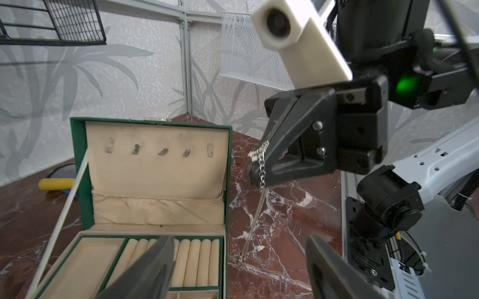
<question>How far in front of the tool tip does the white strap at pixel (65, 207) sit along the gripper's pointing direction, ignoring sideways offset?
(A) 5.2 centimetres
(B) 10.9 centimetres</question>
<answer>B</answer>
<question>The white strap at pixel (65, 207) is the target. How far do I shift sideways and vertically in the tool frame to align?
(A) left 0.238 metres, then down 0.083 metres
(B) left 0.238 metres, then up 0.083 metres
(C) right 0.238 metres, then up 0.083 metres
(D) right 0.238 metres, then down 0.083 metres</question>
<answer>A</answer>
